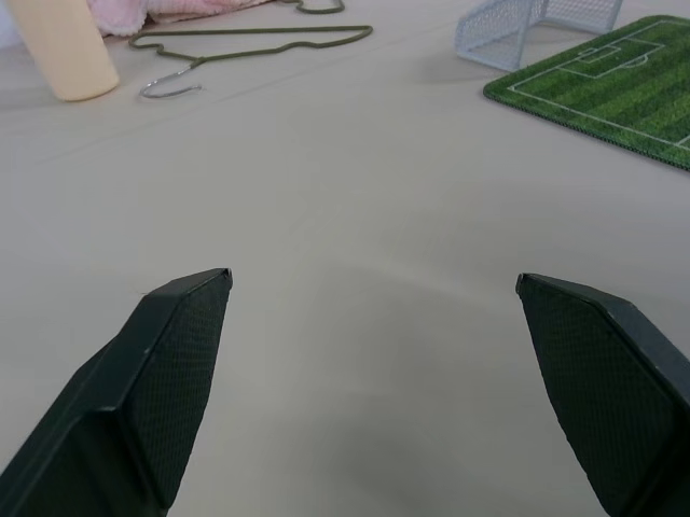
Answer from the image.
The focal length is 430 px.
How far away from the viewer does the point at 597,389 sit? (in centimetres) Just the number. -> 7.1
Roughly how far is the point at 153,17 from the point at 58,47 in the actual scene? (in centimetres) Just the number. -> 21.8
What's the spatial distance between the point at 259,78 and the point at 617,87? (in centimetres) Just the number. -> 26.6
I need the depth offset of the point at 153,17 relative to the point at 66,56, please. (in centimetres) Just the number. -> 17.2
